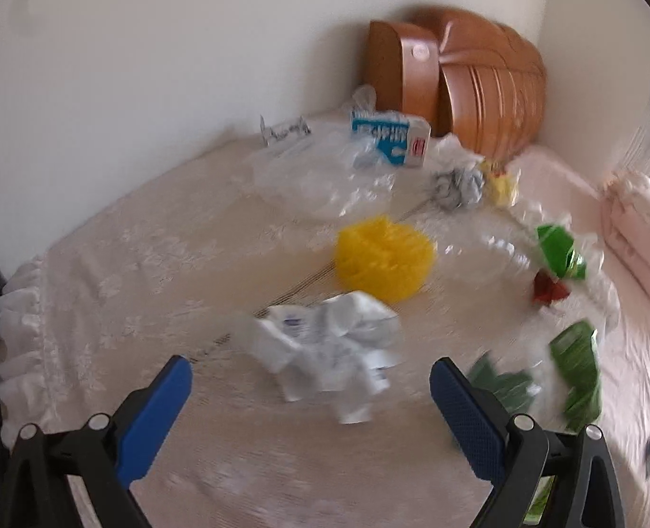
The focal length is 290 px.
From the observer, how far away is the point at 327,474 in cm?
16.5

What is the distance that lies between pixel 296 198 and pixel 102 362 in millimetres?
255

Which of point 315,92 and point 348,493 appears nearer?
point 348,493

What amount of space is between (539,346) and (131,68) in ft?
1.858

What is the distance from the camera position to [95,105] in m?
0.243

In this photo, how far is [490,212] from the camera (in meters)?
0.344

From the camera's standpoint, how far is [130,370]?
0.198m

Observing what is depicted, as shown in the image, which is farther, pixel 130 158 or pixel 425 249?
pixel 130 158

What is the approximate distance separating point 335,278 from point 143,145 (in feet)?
1.076

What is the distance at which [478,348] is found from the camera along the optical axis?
0.748 ft

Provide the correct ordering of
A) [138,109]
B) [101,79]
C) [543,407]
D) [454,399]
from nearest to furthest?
[454,399], [543,407], [101,79], [138,109]

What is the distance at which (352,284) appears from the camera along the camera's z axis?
9.58 inches

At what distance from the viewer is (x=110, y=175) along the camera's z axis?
31.8cm

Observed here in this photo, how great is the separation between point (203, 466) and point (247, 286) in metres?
0.160

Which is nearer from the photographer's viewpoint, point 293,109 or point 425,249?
point 425,249

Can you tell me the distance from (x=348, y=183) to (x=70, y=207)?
382 mm

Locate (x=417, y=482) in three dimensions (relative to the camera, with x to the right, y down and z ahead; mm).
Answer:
(70, 156, 160)

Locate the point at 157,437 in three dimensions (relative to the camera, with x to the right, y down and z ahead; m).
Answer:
(-0.053, 0.055, 0.070)

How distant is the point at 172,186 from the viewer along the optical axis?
356 millimetres

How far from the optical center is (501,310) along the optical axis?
0.254 metres

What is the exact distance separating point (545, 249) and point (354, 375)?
0.927ft

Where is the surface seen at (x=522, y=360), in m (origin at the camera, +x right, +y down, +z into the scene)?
(0.188, 0.087, 0.219)

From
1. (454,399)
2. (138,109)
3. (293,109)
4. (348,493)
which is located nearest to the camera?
(454,399)
